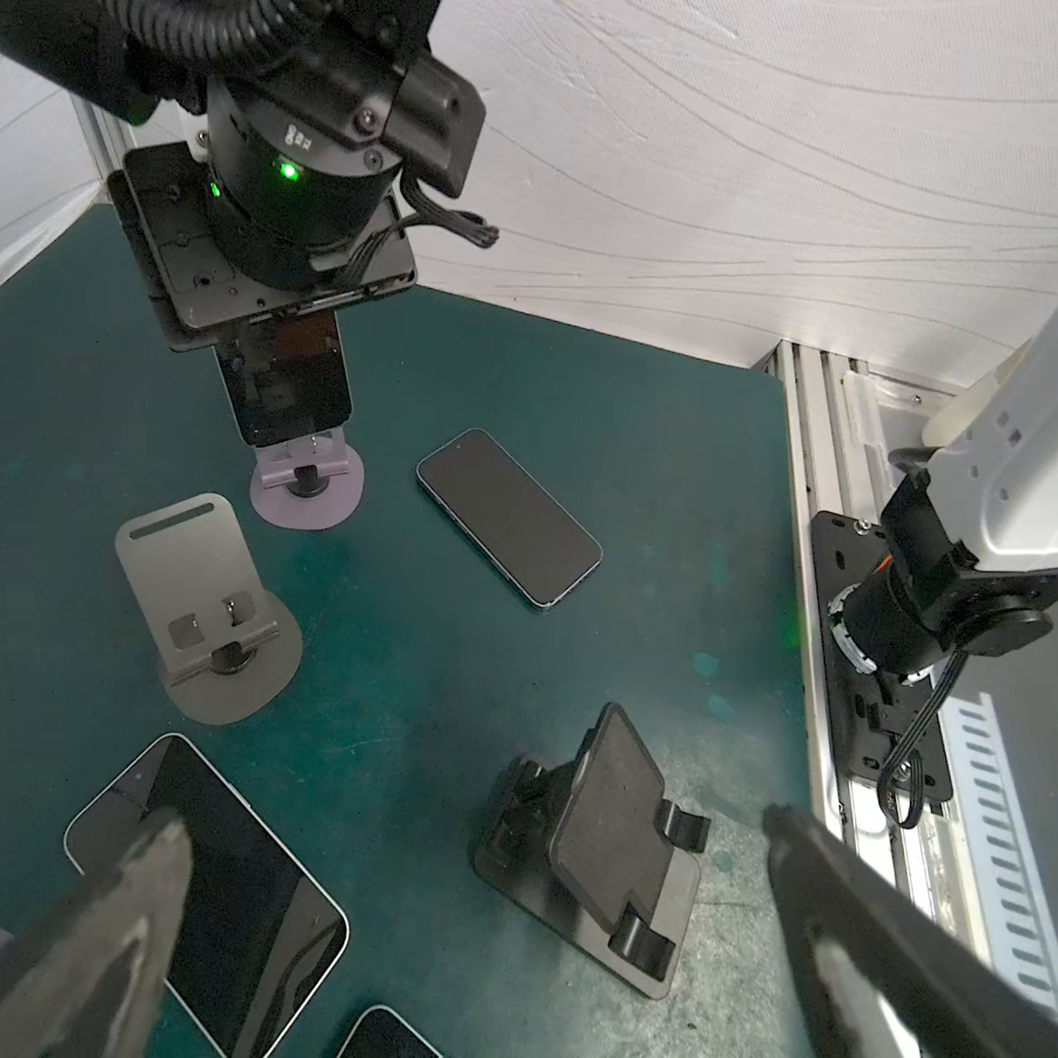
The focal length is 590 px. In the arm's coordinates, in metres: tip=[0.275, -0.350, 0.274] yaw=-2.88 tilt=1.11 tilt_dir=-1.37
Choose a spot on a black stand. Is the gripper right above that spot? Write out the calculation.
Black stand: pixel (589, 846)
Where the gripper would land: (424, 938)
Offset right in the picture ≈ 0.062 m
Offset up in the picture ≈ 0.025 m
Picture right, in the arm's axes = (cos(yaw), sin(yaw)) = (cos(-2.88), sin(-2.88)) = (-0.966, -0.259)
Picture up, in the arm's axes = (-sin(yaw), cos(yaw)) = (0.259, -0.966)
Move = offset right × picture right + offset up × picture up = 0.062 × (-0.966, -0.259) + 0.025 × (0.259, -0.966) = (-0.053, -0.040) m
New position = tip + move = (0.275, -0.350) + (-0.053, -0.040) = (0.222, -0.390) m
Distance to move = √((-0.053)² + (-0.040)²) = 0.066 m
Lined up (within 0.02 m)? 0.066 ≥ 0.02, so no
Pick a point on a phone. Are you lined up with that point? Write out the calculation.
Phone: pixel (495, 501)
Where the gripper would land: (424, 938)
Offset right in the picture ≈ 0.042 m
Offset up in the picture ≈ 0.262 m
Picture right, in the arm's axes = (cos(yaw), sin(yaw)) = (cos(-2.88), sin(-2.88)) = (-0.966, -0.259)
Picture up, in the arm's axes = (-sin(yaw), cos(yaw)) = (0.259, -0.966)
Move = offset right × picture right + offset up × picture up = 0.042 × (-0.966, -0.259) + 0.262 × (0.259, -0.966) = (0.027, -0.264) m
New position = tip + move = (0.275, -0.350) + (0.027, -0.264) = (0.302, -0.614) m
Distance to move = √(0.027² + (-0.264)²) = 0.265 m
Lined up (within 0.02 m)? 0.265 ≥ 0.02, so no
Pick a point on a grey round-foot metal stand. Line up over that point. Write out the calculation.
Grey round-foot metal stand: pixel (219, 699)
Where the gripper would land: (424, 938)
Offset right in the picture ≈ -0.129 m
Offset up in the picture ≈ 0.112 m
Picture right, in the arm's axes = (cos(yaw), sin(yaw)) = (cos(-2.88), sin(-2.88)) = (-0.966, -0.259)
Picture up, in the arm's axes = (-sin(yaw), cos(yaw)) = (0.259, -0.966)
Move = offset right × picture right + offset up × picture up = -0.129 × (-0.966, -0.259) + 0.112 × (0.259, -0.966) = (0.154, -0.075) m
New position = tip + move = (0.275, -0.350) + (0.154, -0.075) = (0.429, -0.425) m
Distance to move = √(0.154² + (-0.075)²) = 0.171 m
Already lined up (within 0.02 m)? 0.171 ≥ 0.02, so no
